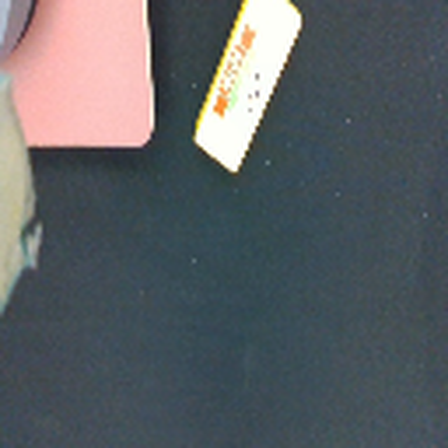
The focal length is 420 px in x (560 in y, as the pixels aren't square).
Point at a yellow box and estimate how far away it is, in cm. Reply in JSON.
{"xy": [246, 85], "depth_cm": 26.8}
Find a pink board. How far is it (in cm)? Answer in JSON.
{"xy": [78, 78], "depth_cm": 24.5}
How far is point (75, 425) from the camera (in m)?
0.355
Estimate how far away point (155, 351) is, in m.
0.341
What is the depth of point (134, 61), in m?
0.243
